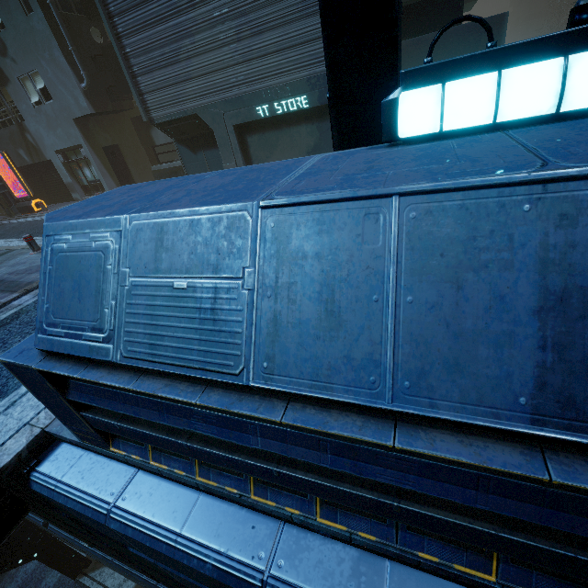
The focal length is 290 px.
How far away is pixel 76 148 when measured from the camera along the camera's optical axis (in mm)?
16688

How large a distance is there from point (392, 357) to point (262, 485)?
1.53 metres

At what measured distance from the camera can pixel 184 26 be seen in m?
9.96

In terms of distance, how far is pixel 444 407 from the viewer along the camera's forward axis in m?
1.13

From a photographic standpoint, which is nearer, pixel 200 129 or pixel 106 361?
pixel 106 361

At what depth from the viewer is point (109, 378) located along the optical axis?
1.86 metres

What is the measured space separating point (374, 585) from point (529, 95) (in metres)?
3.01

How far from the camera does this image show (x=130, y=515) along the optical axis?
2.43 m

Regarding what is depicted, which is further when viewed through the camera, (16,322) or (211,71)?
(211,71)

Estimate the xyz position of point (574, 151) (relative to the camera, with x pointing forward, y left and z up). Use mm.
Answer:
(1176, -1123, 571)

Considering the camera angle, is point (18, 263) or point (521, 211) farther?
point (18, 263)

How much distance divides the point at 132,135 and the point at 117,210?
2107 cm

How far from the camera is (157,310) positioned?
5.65 ft

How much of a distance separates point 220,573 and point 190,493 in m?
0.62

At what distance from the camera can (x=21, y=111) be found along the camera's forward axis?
1619cm

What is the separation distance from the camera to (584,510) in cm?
110

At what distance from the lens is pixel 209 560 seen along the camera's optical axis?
2096mm

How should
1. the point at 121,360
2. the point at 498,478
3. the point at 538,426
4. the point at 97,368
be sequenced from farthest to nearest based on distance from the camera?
the point at 97,368 → the point at 121,360 → the point at 498,478 → the point at 538,426

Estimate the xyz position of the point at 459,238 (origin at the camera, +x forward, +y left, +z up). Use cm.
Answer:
(114, -64, 22)

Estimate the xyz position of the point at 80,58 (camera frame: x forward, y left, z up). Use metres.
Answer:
(14.25, 10.35, 11.42)

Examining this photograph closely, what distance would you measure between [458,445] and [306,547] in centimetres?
158

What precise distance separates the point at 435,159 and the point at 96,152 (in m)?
20.5

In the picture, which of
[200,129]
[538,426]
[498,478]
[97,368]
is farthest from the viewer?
[200,129]
